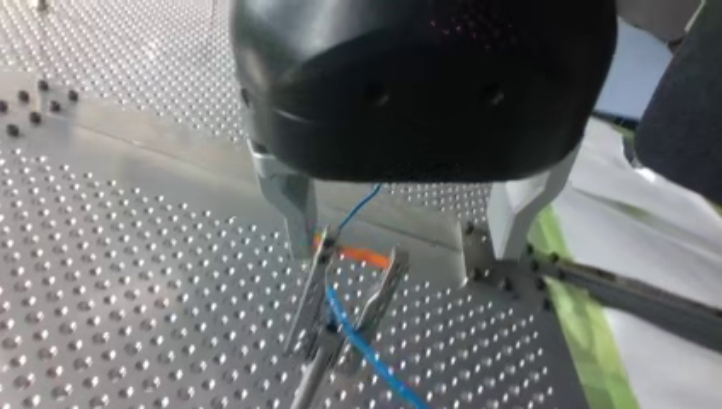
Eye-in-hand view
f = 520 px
> What's the distance from my viewpoint to the point at x=509, y=275?
Approximately 51.1 centimetres.
> how far away is the point at x=649, y=283 from the camera in this shot
Approximately 59.2 centimetres.
> What's the distance from my viewpoint to the point at x=43, y=372?
Roughly 28.4 centimetres.
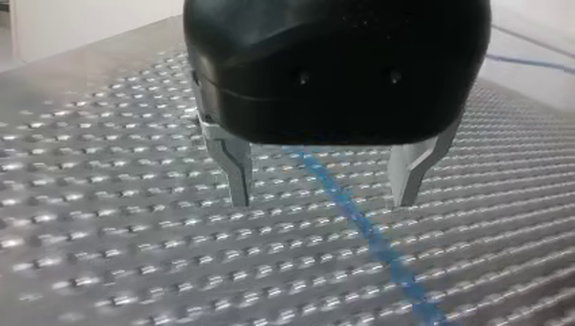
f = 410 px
> What's the distance from my viewpoint to the point at x=399, y=284?
Approximately 24.5 centimetres.
> how far away is the point at x=407, y=242 from the camera in this shot
Approximately 28.1 centimetres.
> What's the distance from my viewpoint to the point at x=270, y=254?
Roughly 23.3 centimetres.
